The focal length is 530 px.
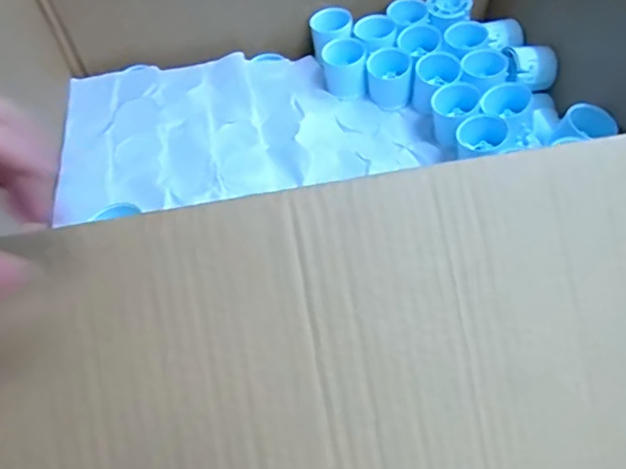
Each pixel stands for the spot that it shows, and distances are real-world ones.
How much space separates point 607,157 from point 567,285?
80mm

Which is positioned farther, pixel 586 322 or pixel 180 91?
pixel 180 91

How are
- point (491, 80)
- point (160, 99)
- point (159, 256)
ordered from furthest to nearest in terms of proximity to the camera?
point (160, 99), point (491, 80), point (159, 256)

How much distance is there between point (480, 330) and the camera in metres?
0.297

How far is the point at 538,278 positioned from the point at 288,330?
147 mm

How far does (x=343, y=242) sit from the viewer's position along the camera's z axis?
290 mm

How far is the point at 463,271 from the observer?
0.973 feet

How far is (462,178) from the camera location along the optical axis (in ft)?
0.975

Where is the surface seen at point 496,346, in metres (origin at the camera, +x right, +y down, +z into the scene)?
(0.105, 0.064, 0.299)

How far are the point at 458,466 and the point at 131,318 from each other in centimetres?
19.4

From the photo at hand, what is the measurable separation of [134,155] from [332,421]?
408mm

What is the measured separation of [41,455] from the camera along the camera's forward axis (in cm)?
28.0

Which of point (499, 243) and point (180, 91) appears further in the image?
point (180, 91)

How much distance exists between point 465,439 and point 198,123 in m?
0.456

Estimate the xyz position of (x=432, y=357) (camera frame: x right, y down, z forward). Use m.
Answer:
(0.066, 0.068, 0.293)

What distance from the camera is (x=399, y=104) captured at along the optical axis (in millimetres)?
625

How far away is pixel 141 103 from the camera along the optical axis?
2.054 feet

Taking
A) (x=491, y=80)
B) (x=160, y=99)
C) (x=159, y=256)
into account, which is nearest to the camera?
(x=159, y=256)

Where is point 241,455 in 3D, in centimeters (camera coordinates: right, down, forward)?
(-3.7, 11.5, 28.3)

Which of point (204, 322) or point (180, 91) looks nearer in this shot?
point (204, 322)

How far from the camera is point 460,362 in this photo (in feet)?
0.969

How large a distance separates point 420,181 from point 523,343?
11.1cm

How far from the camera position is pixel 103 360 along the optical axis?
0.918 feet
